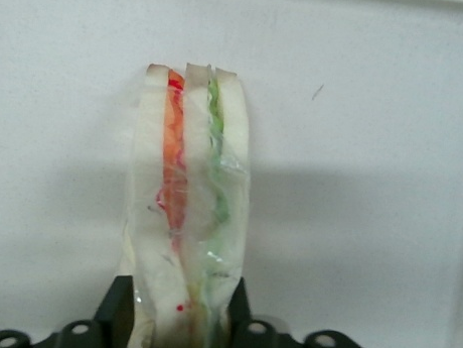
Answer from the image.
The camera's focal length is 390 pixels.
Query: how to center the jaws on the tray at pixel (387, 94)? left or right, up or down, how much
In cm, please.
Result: 10.9 cm right, 8.5 cm up
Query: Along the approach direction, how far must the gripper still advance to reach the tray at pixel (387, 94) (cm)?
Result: 6.4 cm
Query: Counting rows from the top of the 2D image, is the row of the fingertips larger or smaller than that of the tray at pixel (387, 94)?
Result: larger
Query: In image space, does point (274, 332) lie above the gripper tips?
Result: no
